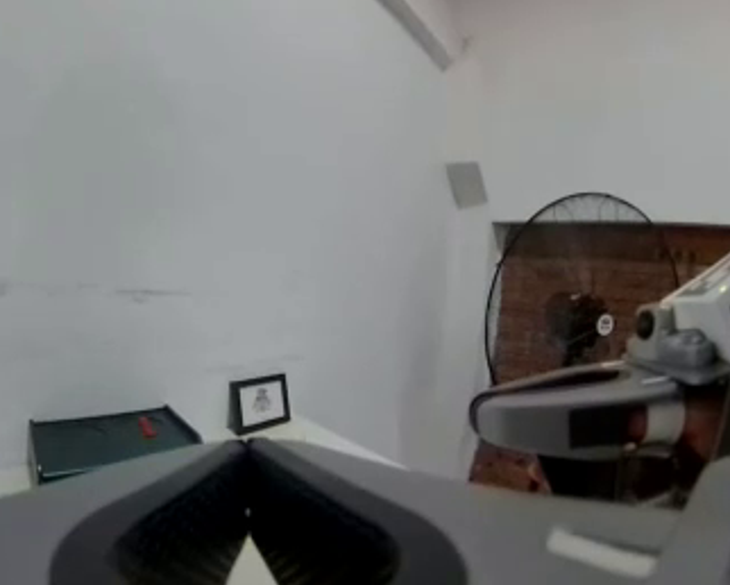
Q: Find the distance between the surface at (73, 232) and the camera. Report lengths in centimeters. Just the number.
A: 35.6
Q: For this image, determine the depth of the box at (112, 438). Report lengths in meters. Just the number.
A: 0.375
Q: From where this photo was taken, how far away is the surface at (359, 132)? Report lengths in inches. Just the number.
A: 36.9
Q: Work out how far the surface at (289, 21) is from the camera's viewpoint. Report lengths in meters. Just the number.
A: 0.682
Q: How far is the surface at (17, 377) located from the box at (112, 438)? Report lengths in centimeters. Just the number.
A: 16.7
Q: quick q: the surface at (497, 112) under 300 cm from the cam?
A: Yes.
